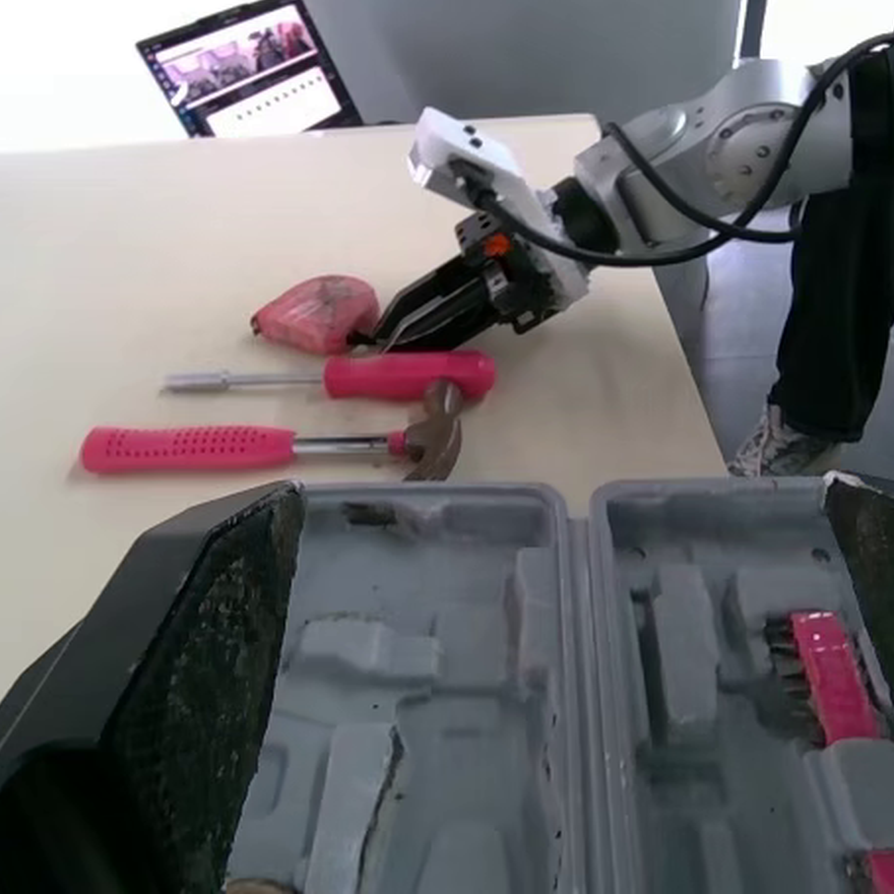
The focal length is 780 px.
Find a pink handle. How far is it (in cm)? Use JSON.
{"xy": [229, 446], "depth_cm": 35.8}
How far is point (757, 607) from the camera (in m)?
0.26
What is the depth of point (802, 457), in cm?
126.7
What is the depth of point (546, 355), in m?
0.41
